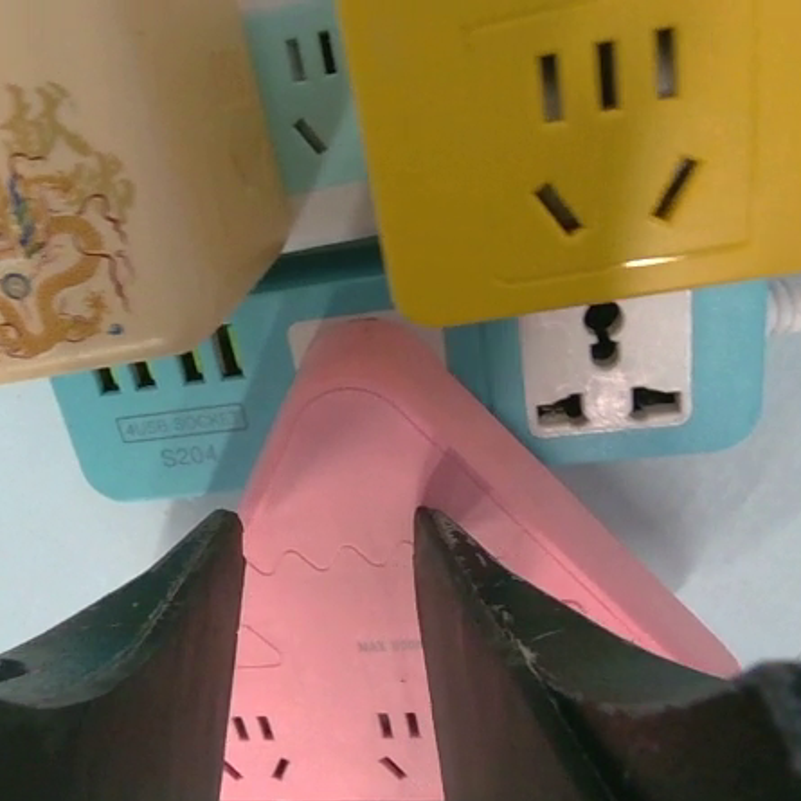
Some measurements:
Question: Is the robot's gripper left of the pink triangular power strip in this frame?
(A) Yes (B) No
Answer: A

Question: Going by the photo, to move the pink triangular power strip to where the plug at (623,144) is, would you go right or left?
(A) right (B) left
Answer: A

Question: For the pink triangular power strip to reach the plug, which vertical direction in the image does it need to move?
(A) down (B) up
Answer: B

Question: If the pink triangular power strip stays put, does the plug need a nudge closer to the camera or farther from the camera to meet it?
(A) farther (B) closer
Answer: A

